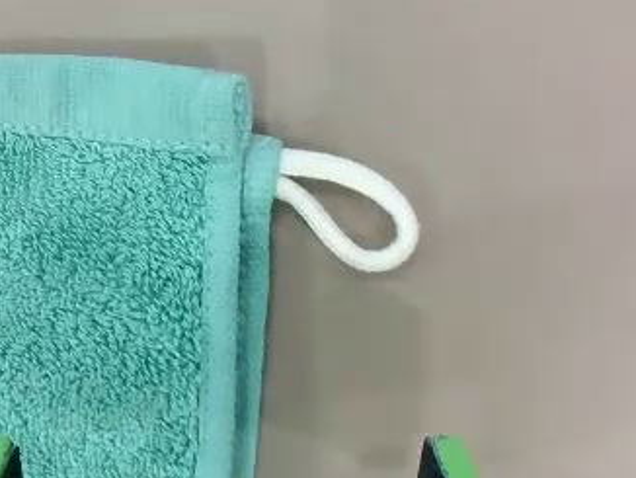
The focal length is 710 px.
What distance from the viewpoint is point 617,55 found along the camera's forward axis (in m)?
0.140

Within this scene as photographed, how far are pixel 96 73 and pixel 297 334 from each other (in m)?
0.070

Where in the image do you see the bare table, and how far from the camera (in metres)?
(551, 12), 0.138 metres

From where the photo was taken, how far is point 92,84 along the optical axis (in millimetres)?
137

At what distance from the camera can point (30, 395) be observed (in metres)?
0.146

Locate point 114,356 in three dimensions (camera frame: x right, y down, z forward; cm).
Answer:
(-4.3, 2.5, 14.3)

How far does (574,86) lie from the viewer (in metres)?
0.141

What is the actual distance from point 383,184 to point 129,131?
5.2 cm

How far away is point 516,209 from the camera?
14.6cm

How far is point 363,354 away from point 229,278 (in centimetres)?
3.5

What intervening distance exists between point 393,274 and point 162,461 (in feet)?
0.212

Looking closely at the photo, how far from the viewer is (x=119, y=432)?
5.78 inches

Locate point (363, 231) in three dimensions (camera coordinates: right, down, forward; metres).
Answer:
(0.010, -0.002, 0.148)

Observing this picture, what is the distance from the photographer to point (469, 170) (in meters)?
0.145

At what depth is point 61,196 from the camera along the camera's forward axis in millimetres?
141
